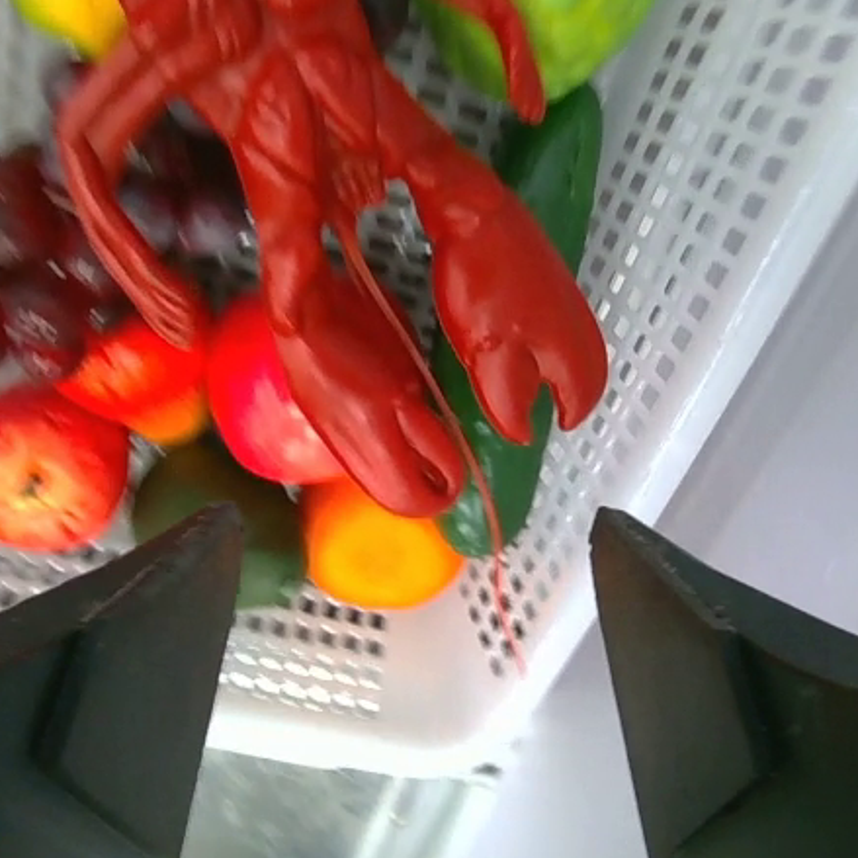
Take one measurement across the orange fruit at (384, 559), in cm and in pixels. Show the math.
True size ≈ 6.5 cm
Endpoints: (301, 519), (445, 589)
Size in pixels = √((445 - 301)² + (589 - 519)²) = 160 px
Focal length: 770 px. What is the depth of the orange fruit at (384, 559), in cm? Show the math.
Distance from the camera = focal length × true size / size in pixels = 770 × 6.5 / 160 = 31.3 cm
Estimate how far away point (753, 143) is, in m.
0.217
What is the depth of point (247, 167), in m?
0.194
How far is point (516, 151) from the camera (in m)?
0.258
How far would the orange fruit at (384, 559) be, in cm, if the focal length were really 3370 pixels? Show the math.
Distance from the camera = focal length × true size / size in pixels = 3370 × 6.5 / 160 = 136.9 cm
